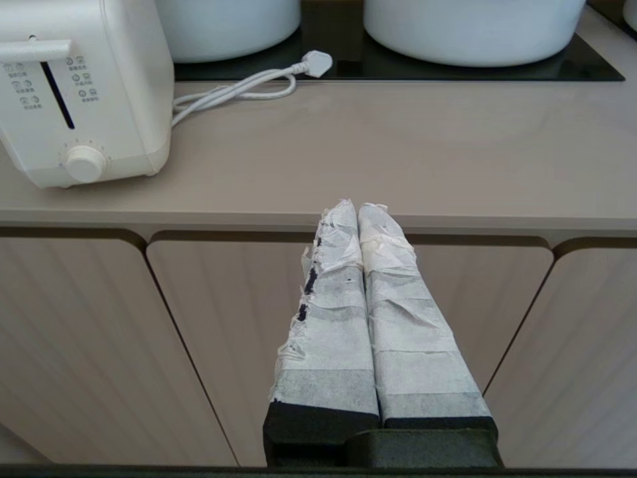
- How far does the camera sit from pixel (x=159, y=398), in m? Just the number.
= 0.678
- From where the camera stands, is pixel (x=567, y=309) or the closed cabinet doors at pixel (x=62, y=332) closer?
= pixel (x=567, y=309)
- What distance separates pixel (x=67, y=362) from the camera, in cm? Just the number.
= 60.9
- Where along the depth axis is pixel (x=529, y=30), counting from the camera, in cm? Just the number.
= 56.6
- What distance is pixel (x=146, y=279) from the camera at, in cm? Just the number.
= 47.0
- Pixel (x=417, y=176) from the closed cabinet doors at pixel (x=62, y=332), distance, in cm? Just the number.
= 48.1
